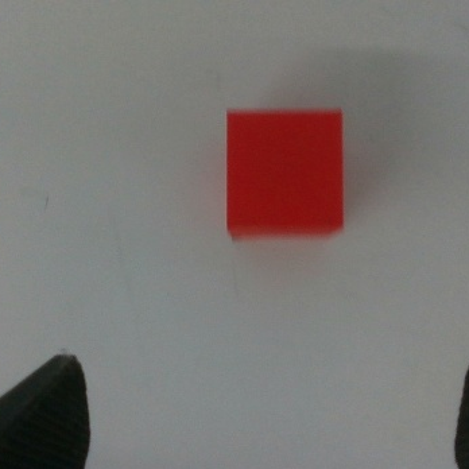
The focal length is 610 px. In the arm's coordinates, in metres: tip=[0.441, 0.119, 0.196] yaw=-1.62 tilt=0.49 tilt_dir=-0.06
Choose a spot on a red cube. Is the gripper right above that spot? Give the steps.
Red cube: pixel (285, 143)
Where the gripper would land: (249, 361)
Error right in the picture ≈ 0.014 m
Error up in the picture ≈ 0.092 m
Picture right, in the arm's axes = (cos(yaw), sin(yaw)) = (cos(-1.62), sin(-1.62)) = (-0.049, -0.999)
Picture up, in the arm's axes = (-sin(yaw), cos(yaw)) = (0.999, -0.049)
Move = error right × picture right + error up × picture up = 0.014 × (-0.049, -0.999) + 0.092 × (0.999, -0.049) = (0.091, -0.018) m
New position = tip + move = (0.441, 0.119) + (0.091, -0.018) = (0.532, 0.101) m
Length of the move = √(0.091² + (-0.018)²) = 0.093 m
Lined up (within 0.02 m)? 0.093 ≥ 0.02, so no
